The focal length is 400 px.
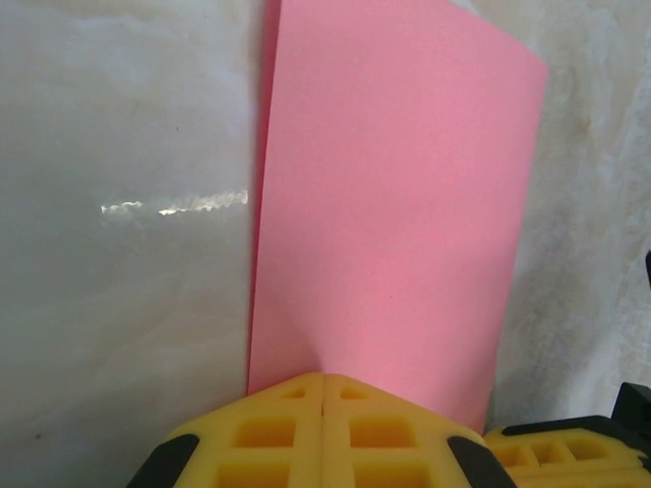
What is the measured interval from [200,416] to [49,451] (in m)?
0.021

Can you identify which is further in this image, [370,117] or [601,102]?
[601,102]

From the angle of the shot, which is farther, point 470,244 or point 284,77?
point 470,244

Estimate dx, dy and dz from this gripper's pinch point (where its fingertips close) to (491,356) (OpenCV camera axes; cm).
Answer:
(5.2, -0.1, 2.7)

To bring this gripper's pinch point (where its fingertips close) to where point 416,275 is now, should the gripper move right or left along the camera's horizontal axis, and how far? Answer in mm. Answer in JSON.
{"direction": "right", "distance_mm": 22}

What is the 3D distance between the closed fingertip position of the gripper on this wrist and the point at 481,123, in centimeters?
7.6

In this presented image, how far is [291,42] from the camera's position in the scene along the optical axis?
6.4cm

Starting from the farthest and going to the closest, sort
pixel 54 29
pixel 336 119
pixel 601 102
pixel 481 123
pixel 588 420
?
pixel 601 102, pixel 588 420, pixel 481 123, pixel 336 119, pixel 54 29

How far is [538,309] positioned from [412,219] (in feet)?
0.252

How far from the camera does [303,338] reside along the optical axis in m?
0.075

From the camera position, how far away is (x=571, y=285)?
0.494 feet

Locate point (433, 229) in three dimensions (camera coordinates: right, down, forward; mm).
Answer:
(27, -4, 94)

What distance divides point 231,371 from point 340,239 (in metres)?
0.031

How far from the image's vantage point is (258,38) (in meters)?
0.061

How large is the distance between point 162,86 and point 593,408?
22.9 cm

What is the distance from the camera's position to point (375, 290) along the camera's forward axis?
0.279ft

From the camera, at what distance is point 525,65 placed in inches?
4.21

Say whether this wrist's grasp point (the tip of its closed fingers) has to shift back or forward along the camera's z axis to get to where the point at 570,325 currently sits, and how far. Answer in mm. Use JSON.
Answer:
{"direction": "forward", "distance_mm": 62}

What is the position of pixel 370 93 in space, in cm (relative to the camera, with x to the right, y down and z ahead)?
(1.0, -2.9, 7.5)

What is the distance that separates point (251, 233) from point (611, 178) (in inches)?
6.45

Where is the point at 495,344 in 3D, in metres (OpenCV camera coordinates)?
(0.054, 0.029, 0.121)

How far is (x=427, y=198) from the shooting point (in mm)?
91

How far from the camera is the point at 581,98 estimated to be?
13.2cm

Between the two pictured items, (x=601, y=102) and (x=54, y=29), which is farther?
(x=601, y=102)

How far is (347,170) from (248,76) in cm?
2.4

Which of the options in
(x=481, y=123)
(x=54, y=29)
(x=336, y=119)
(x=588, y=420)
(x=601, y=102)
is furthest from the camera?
(x=601, y=102)

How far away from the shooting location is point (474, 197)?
0.336 feet
